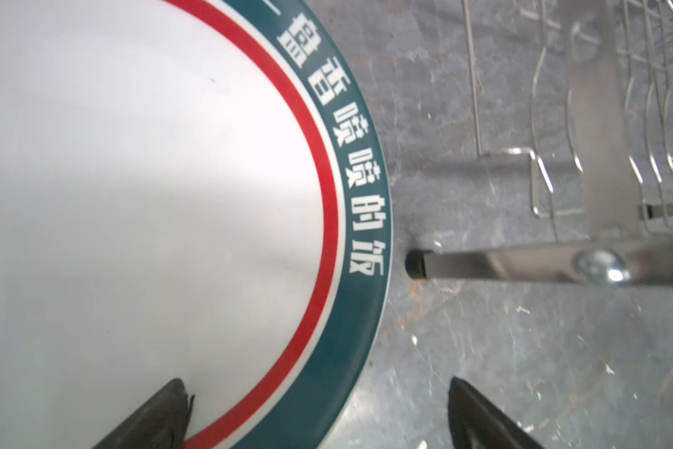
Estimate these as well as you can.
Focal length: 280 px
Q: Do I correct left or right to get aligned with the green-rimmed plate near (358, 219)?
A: right
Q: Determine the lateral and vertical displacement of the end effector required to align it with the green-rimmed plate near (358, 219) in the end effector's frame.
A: right: 0.7 in, up: 1.4 in
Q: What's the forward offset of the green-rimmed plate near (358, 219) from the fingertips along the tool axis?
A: 2.0 in
